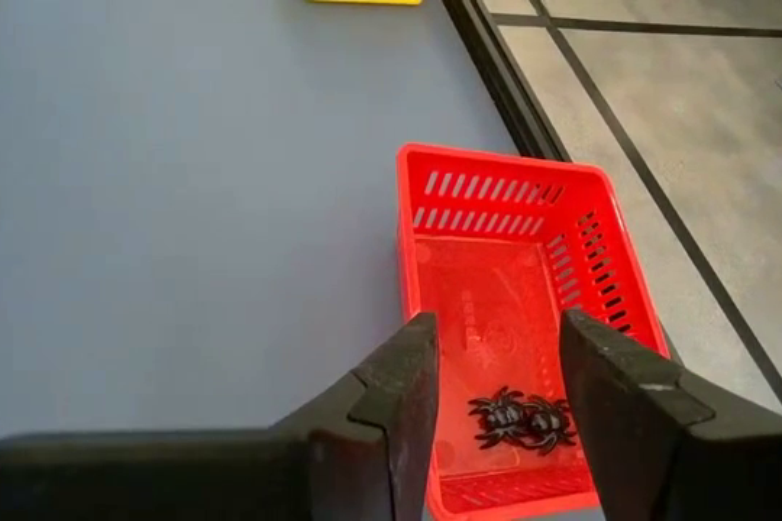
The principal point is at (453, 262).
Q1. What are the camera-frame x, y, z coordinates of the dark spider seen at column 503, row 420, in inches? The axes are x right, y down, z forward.
A1. (0.9, 2.9, 8.6)

